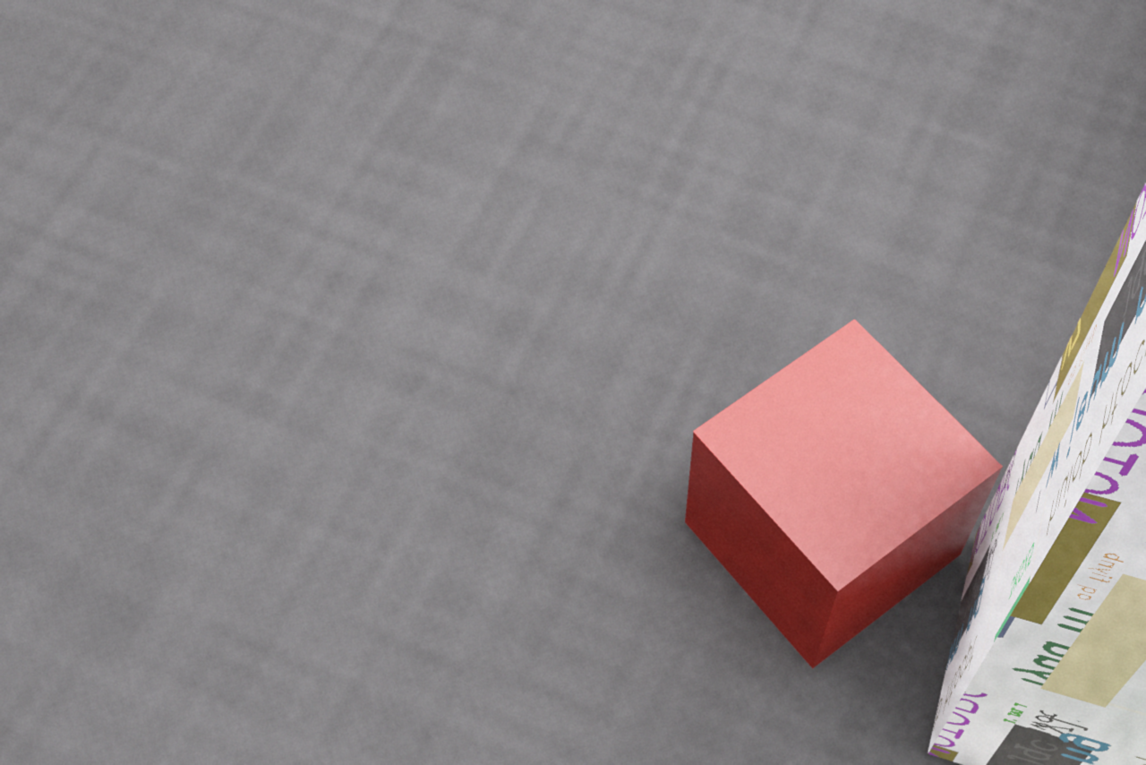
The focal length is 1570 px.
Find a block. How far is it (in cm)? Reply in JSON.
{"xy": [835, 490], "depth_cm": 27.6}
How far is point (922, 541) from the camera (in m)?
0.280
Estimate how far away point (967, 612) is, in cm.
28.7
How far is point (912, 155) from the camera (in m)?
0.361
